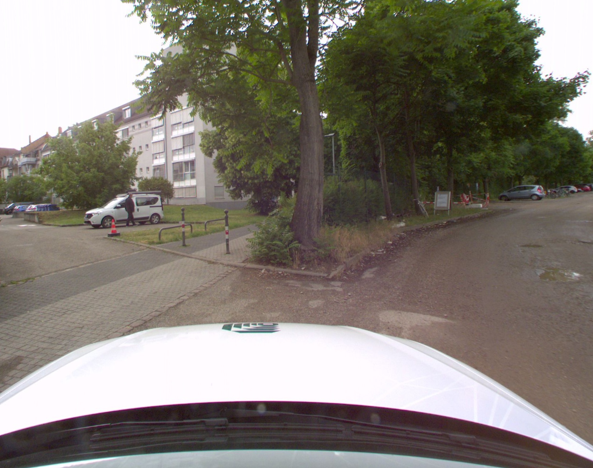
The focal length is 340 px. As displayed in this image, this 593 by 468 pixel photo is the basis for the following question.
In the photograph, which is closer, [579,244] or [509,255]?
[509,255]

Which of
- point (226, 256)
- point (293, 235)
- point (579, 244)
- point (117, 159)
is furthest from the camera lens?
point (117, 159)

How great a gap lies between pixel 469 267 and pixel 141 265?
250 inches

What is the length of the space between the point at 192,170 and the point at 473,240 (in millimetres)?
35287

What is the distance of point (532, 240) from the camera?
32.6 ft

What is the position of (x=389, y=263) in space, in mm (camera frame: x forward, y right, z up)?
(7197, 1733, -538)

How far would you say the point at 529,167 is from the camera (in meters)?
47.8

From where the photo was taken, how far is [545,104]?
1665 centimetres

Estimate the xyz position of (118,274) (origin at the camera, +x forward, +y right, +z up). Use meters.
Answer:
(6.30, -3.45, -0.77)

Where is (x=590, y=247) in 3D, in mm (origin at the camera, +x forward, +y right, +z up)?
(8709, 6324, -224)

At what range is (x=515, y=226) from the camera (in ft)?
42.4

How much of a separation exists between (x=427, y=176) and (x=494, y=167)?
13.7m

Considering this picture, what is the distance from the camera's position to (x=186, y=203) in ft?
128

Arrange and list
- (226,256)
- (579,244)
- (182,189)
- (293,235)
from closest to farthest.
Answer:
(293,235)
(226,256)
(579,244)
(182,189)

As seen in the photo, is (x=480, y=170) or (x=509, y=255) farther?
(x=480, y=170)

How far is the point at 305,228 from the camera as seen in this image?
6.98m

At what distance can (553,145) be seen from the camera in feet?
160

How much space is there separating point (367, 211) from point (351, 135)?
3.50m

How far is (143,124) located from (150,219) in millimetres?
30055

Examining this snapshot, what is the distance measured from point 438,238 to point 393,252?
9.24 ft

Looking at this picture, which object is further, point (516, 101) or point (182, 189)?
point (182, 189)

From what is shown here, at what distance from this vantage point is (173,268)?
689 centimetres

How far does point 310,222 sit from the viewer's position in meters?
7.01
